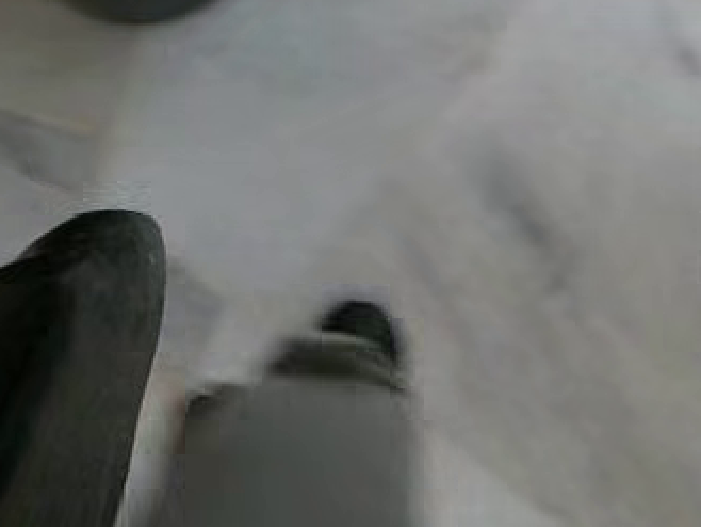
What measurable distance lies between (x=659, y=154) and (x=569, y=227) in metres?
0.085

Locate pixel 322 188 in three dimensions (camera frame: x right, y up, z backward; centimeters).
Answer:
(-2.1, 5.7, -65.4)

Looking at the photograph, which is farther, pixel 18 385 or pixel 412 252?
pixel 412 252

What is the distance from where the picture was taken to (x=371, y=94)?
25.51 inches

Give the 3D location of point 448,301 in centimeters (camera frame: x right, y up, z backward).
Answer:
(7.2, -2.7, -65.2)

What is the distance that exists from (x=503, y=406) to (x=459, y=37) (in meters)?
0.275

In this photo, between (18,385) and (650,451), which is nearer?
(18,385)

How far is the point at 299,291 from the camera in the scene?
0.658m

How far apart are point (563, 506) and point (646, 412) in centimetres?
9.0

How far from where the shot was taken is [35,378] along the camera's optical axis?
0.065m

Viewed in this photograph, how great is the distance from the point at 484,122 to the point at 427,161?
5.2cm

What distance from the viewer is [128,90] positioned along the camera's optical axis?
682 mm

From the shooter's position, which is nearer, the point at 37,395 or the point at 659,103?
the point at 37,395

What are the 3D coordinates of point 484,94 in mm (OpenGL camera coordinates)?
(100, 127, -645)

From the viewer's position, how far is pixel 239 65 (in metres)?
0.651

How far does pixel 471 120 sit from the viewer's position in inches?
25.46

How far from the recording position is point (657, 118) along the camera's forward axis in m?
0.643

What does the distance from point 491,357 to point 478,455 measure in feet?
0.233

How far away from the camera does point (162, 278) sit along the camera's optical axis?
0.348 ft

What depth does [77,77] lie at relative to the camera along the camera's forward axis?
27.85 inches

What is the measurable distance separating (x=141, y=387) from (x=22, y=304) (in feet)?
0.102
